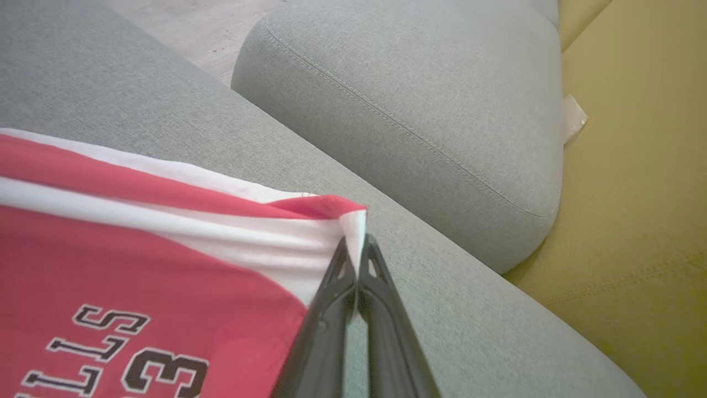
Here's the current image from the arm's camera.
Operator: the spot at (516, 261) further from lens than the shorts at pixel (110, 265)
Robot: Yes.
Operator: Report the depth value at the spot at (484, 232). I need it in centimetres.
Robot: 40.4 centimetres.
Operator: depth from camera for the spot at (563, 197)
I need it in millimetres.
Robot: 455 millimetres.
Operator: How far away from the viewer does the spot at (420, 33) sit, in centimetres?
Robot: 45.2 centimetres.
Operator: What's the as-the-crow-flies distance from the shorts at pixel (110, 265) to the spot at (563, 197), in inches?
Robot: 22.8 inches.
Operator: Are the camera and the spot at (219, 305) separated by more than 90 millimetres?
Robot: Yes.
